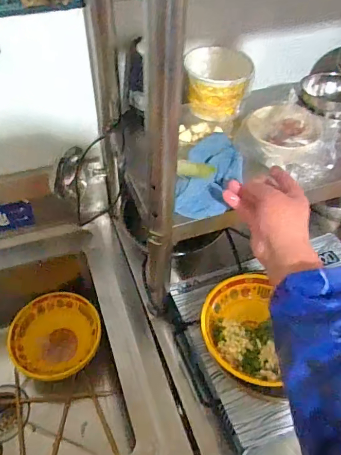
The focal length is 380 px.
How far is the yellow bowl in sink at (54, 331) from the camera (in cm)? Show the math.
Edge pixels: (7, 336), (101, 336)
True size ≈ 21.4 cm
Size in pixels = 101 - 7 = 94 px
Distance = focal length × true size / size in pixels = 380 × 21.4 / 94 = 86.5 cm
